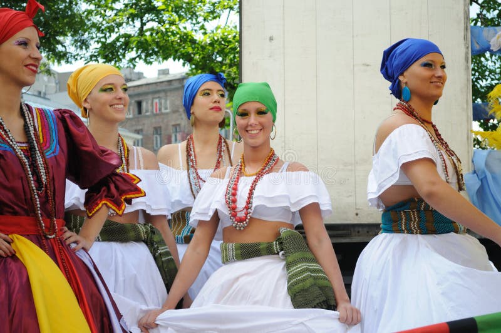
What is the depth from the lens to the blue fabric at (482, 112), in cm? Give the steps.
Edges: (472, 117), (494, 117)
Real size across the line of sight ≈ 20.3 cm
Size in the image = 494 − 472 = 22 px
Focal length ≈ 660 px
Depth = focal length × real size / size in the image = 660 × 20.3 / 22 = 609.0 cm
